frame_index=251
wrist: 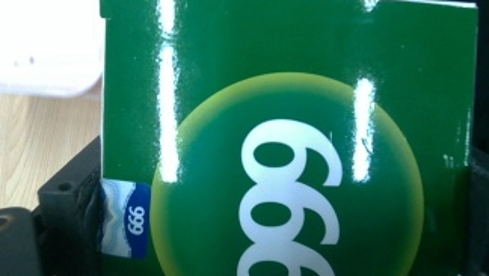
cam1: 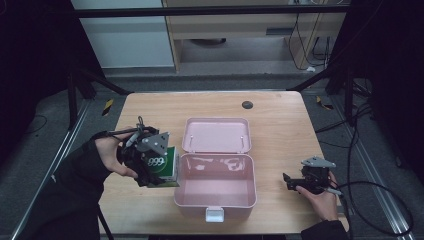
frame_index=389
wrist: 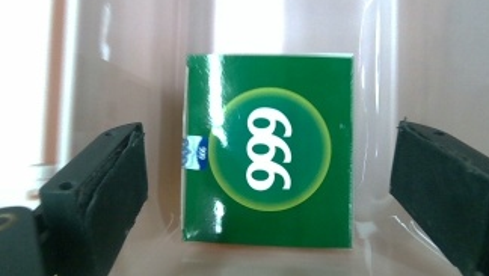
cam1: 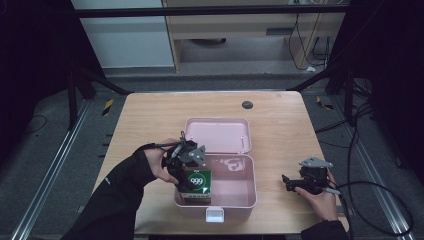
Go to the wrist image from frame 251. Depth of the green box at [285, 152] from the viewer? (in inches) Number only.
2.8

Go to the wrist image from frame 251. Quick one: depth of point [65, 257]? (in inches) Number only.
2.7

